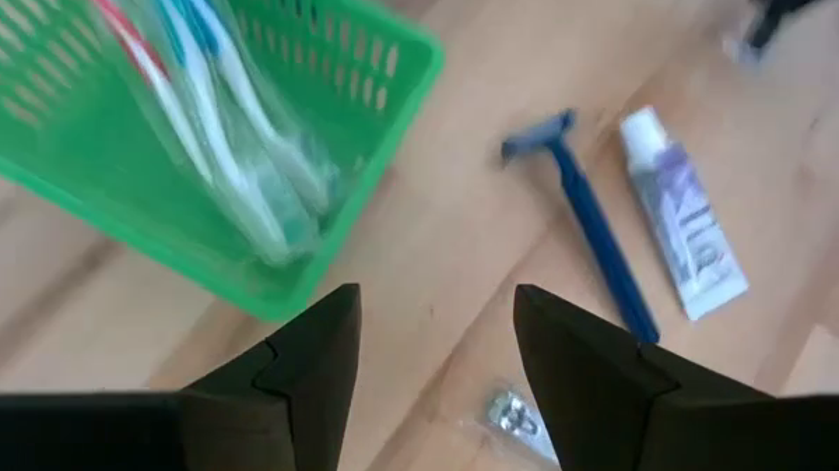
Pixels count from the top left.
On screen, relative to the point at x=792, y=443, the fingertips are higher.
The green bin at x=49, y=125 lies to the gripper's left.
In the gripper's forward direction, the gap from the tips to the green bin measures 0.09 m.
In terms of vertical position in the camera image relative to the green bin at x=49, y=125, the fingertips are further down.
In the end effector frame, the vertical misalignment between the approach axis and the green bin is 0.03 m up.
